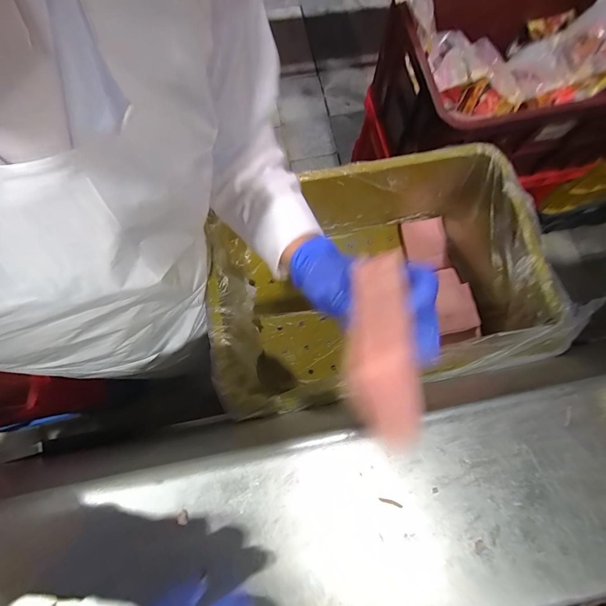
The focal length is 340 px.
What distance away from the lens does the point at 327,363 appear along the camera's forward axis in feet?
2.474

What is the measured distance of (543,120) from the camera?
661 millimetres

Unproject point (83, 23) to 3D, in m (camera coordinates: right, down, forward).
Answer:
(-0.099, -0.126, 0.153)

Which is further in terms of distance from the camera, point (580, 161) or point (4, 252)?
point (580, 161)

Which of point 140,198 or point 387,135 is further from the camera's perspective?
point 387,135

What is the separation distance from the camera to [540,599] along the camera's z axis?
213 mm

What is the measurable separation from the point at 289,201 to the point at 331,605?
0.319m

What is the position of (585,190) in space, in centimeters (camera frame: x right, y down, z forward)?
(82.8, -33.0, 99.5)

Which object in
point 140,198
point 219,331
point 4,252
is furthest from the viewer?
point 219,331

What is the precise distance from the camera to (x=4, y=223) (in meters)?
0.167

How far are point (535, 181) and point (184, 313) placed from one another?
3.220 ft

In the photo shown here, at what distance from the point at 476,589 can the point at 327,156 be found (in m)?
1.498

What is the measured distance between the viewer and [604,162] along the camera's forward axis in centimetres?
90.5

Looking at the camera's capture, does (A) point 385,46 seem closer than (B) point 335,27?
Yes

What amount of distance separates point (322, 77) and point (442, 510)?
1760mm

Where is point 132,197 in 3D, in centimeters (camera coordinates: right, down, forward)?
(-10.5, -6.5, 20.9)

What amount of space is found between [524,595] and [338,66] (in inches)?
74.08

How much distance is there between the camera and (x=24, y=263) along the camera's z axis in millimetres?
187

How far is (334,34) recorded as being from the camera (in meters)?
1.654

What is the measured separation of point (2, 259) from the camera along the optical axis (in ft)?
0.583

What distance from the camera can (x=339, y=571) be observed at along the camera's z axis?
0.726 feet

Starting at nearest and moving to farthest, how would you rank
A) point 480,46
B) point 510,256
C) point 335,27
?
1. point 510,256
2. point 480,46
3. point 335,27

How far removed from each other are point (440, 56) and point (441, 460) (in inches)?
32.56
